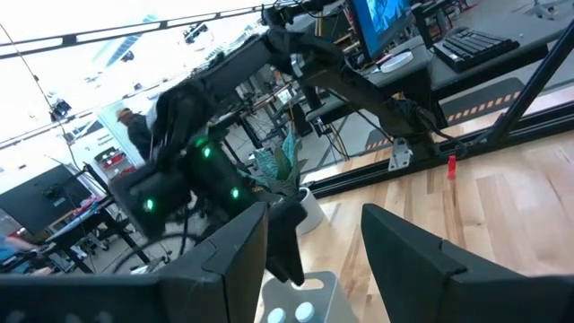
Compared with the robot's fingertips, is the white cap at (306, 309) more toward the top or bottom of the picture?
bottom
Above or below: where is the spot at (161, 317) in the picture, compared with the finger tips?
below
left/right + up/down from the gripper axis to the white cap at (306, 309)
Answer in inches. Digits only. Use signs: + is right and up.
0.5, -10.5
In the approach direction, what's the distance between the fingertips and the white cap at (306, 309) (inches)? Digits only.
8.1
